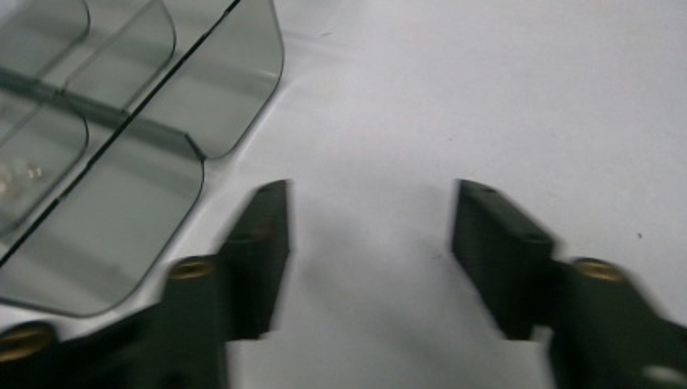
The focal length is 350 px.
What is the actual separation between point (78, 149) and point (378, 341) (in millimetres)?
142

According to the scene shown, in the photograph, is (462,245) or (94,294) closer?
(462,245)

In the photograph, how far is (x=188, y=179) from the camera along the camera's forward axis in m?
0.13

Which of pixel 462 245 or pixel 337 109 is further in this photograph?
pixel 337 109

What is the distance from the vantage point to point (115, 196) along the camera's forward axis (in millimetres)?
124

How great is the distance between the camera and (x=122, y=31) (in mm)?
183

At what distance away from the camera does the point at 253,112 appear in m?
0.15

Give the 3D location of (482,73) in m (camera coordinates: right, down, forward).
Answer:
(0.059, -0.051, 0.149)

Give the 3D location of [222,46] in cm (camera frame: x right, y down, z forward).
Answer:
(-4.2, -5.1, 12.1)

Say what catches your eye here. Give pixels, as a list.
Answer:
- box [122, 153]

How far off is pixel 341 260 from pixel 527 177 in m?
0.07

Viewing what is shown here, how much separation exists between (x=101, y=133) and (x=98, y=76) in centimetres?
3.8

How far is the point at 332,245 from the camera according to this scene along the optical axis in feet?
0.39

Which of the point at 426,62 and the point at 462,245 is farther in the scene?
the point at 426,62

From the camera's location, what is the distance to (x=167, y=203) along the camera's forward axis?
0.424ft

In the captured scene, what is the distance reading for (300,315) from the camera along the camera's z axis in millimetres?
107

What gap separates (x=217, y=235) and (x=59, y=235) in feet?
0.15

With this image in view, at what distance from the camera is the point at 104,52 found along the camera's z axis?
176 millimetres
